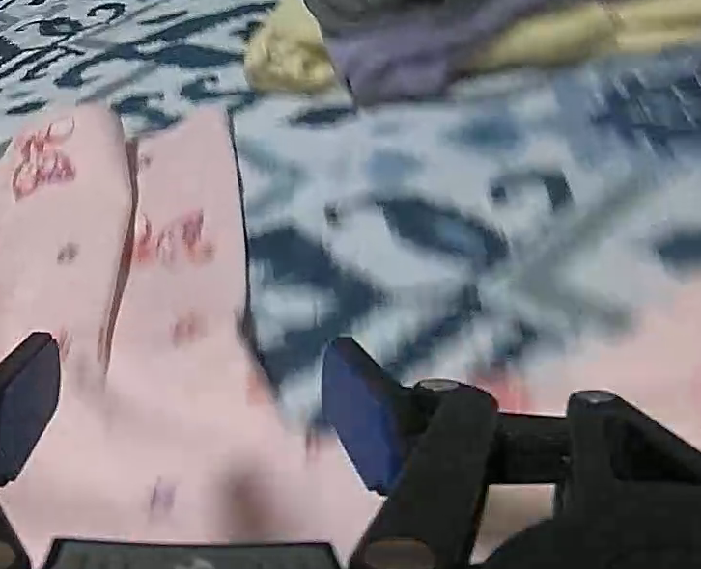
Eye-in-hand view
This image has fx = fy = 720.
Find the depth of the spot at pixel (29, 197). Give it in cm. 33.8cm or so.
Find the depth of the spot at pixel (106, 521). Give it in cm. 22.6cm or so.
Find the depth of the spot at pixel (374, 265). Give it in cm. 29.6cm or so.
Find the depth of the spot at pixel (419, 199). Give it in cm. 32.0cm or so.
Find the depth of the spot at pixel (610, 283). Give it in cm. 26.7cm or so.
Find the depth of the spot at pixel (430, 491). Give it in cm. 7.6cm or so.
